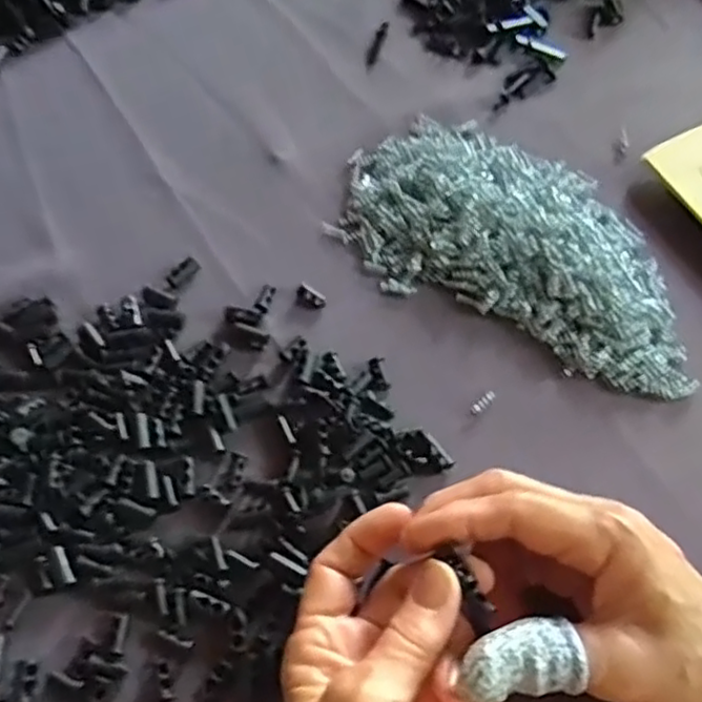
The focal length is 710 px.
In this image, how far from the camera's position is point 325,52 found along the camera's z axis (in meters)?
0.463

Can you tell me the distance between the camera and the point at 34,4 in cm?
47.5

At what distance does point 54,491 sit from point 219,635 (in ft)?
0.334

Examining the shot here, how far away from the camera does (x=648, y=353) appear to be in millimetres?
345

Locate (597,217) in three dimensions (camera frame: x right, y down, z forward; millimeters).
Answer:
(133, -72, 381)

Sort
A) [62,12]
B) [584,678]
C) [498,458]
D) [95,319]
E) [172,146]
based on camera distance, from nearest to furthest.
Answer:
[584,678], [498,458], [95,319], [172,146], [62,12]

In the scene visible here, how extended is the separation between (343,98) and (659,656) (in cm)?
35.0

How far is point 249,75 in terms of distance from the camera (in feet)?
1.480

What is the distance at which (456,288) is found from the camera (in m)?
0.369

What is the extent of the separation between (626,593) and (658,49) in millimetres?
367

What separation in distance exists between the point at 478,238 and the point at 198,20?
0.264 m

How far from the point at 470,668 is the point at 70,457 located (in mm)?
205

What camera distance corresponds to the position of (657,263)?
0.370 m

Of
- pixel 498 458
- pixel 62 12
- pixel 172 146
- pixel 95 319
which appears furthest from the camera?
pixel 62 12

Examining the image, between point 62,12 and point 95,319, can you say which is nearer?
point 95,319

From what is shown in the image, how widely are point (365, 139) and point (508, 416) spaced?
19.4 centimetres

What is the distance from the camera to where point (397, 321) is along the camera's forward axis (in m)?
0.363

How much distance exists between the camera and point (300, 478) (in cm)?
32.3

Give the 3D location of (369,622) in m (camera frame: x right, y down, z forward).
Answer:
(0.007, 0.105, 0.274)

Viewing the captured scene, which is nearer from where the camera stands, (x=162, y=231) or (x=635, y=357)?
(x=635, y=357)

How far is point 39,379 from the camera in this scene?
349 mm

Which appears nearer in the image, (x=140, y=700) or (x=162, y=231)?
(x=140, y=700)

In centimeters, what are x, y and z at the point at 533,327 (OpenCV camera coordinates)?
(9.2, -1.2, 35.7)
